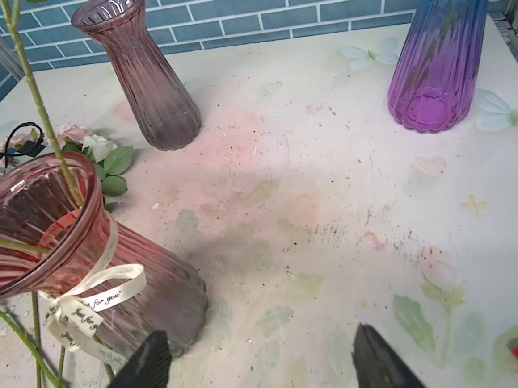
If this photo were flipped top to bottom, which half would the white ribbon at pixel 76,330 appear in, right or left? left
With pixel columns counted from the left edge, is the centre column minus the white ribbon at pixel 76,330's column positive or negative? positive
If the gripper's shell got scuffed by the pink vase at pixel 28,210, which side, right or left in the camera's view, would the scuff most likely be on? left
